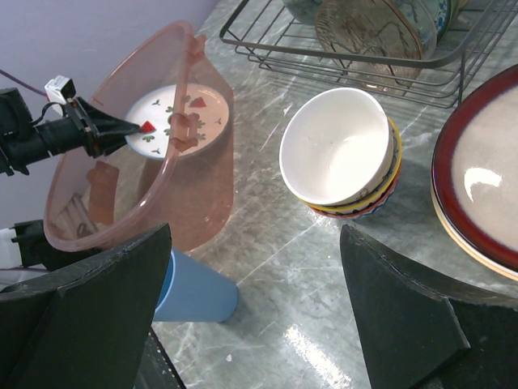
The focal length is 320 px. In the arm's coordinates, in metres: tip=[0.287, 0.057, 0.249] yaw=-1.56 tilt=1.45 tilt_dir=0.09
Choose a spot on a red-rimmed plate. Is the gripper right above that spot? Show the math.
Red-rimmed plate: at (475, 153)
Where the gripper would land: (390, 315)
Error right in the picture ≈ 0.117 m
Error up in the picture ≈ 0.135 m
Picture right, in the arm's axes = (cos(yaw), sin(yaw)) = (cos(-1.56), sin(-1.56)) = (0.011, -1.000)
Picture up, in the arm's axes = (-sin(yaw), cos(yaw)) = (1.000, 0.011)
Move = error right × picture right + error up × picture up = 0.117 × (0.011, -1.000) + 0.135 × (1.000, 0.011) = (0.136, -0.116) m
Goal = tip + move = (0.287, 0.057) + (0.136, -0.116) = (0.423, -0.059) m
Length of the move = √(0.136² + (-0.116)²) = 0.179 m
Lined up (within 0.02 m)? 0.179 ≥ 0.02, so no
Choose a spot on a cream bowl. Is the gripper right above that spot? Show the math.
Cream bowl: at (337, 149)
Where the gripper would land: (390, 315)
Error right in the picture ≈ -0.008 m
Error up in the picture ≈ 0.166 m
Picture right, in the arm's axes = (cos(yaw), sin(yaw)) = (cos(-1.56), sin(-1.56)) = (0.011, -1.000)
Picture up, in the arm's axes = (-sin(yaw), cos(yaw)) = (1.000, 0.011)
Move = error right × picture right + error up × picture up = -0.008 × (0.011, -1.000) + 0.166 × (1.000, 0.011) = (0.166, 0.010) m
Goal = tip + move = (0.287, 0.057) + (0.166, 0.010) = (0.453, 0.067) m
Length of the move = √(0.166² + 0.010²) = 0.166 m
Lined up (within 0.02 m)? 0.166 ≥ 0.02, so no
